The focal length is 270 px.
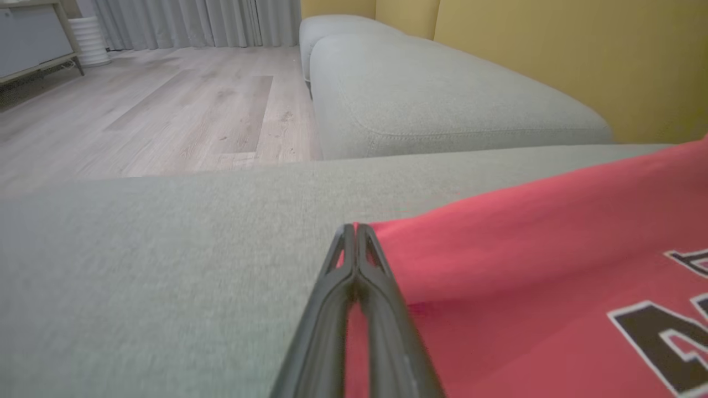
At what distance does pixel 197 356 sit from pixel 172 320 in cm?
2.7

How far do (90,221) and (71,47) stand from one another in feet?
9.20

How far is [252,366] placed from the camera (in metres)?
0.12

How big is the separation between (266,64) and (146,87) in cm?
94.4

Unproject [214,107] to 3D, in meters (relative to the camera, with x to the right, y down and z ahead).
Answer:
(-0.758, -0.568, 1.448)

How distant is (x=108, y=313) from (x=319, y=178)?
174 millimetres

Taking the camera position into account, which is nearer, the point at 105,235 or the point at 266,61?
the point at 105,235

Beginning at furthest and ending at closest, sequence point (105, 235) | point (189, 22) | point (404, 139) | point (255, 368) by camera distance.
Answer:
point (189, 22) > point (404, 139) > point (105, 235) > point (255, 368)

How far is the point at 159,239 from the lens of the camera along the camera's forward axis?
0.18 metres

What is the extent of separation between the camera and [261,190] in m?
0.24

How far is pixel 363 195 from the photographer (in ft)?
0.75

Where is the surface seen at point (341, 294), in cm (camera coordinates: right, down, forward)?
(-0.4, 2.3, 7.5)

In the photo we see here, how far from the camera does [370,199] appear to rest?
224mm

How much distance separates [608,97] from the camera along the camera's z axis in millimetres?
578

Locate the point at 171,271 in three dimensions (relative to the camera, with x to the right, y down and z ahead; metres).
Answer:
(-0.111, 0.036, 0.163)

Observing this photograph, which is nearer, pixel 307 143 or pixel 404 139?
pixel 404 139

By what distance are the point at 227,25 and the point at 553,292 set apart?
11.971 ft

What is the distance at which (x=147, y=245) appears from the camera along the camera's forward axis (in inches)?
7.09

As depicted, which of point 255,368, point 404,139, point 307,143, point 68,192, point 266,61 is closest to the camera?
point 255,368

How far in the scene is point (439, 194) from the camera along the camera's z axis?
0.752 ft

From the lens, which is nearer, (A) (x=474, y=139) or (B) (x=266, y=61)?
(A) (x=474, y=139)

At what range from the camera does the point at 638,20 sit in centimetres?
50.5

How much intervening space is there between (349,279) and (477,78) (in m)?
0.66
